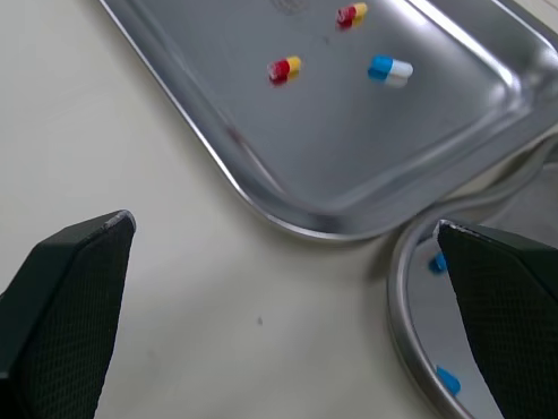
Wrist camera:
[request] The surface at <223, 107> or the surface at <256, 259>: which one is farther away from the camera?
Options: the surface at <256, 259> | the surface at <223, 107>
[reply] the surface at <223, 107>
[request] Of the surface at <209, 351> and the surface at <398, 17>, which one is farther from the camera?
Options: the surface at <209, 351> | the surface at <398, 17>
[reply] the surface at <398, 17>
[request] What's the depth to the surface at <200, 136>?
Options: 74 centimeters | 37 centimeters | 18 centimeters | 150 centimeters
[reply] 18 centimeters
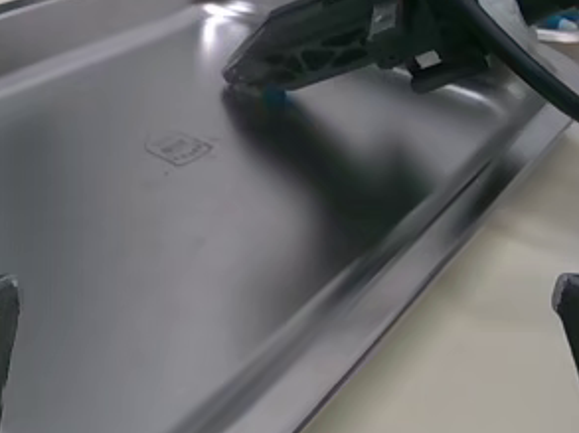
[request] The surface at <368, 153> or the surface at <455, 350>: which one is farther away from the camera?
Options: the surface at <368, 153> | the surface at <455, 350>
[reply] the surface at <368, 153>
[request] Of the surface at <131, 378> and the surface at <218, 95>, which one is farther from the camera?
Options: the surface at <131, 378> | the surface at <218, 95>
[reply] the surface at <218, 95>
[request] What's the depth to the surface at <566, 188>?
Options: 46 centimeters | 28 centimeters
[reply] 28 centimeters
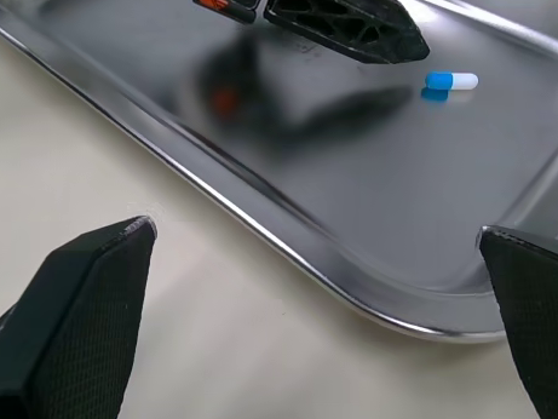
[request] The surface at <114, 401> or the surface at <523, 108>: which one is farther away from the camera?
Options: the surface at <114, 401> | the surface at <523, 108>
[reply] the surface at <523, 108>
[request] Of the surface at <97, 194> and the surface at <508, 28>, which one is farther from the camera?
Options: the surface at <97, 194> | the surface at <508, 28>
[reply] the surface at <508, 28>
[request] What's the depth to the surface at <377, 46>?
Options: 20 centimeters | 38 centimeters
[reply] 20 centimeters
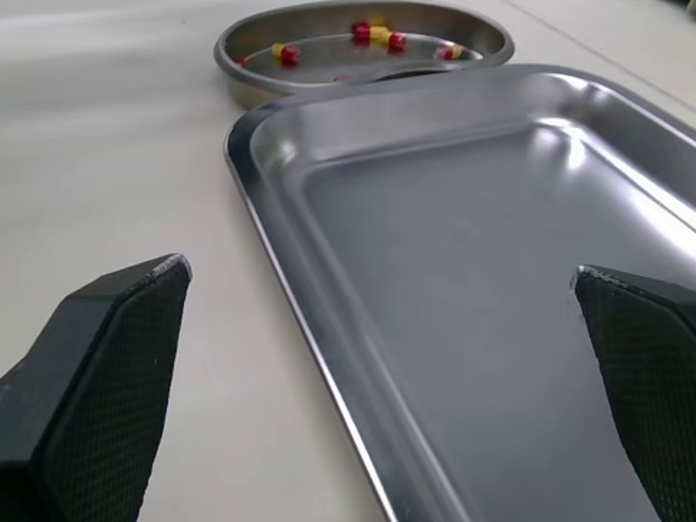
[request] The surface at <417, 197> or the surface at <250, 296>: which one is farther away from the camera?
Options: the surface at <417, 197> | the surface at <250, 296>
[reply] the surface at <417, 197>
[request] Of the surface at <347, 230> and the surface at <12, 404>, which one is farther from the camera?
Options: the surface at <347, 230> | the surface at <12, 404>
[reply] the surface at <347, 230>
[request] What's the depth to the surface at <446, 276>?
Options: 8 centimeters | 13 centimeters | 21 centimeters | 5 centimeters
[reply] 21 centimeters
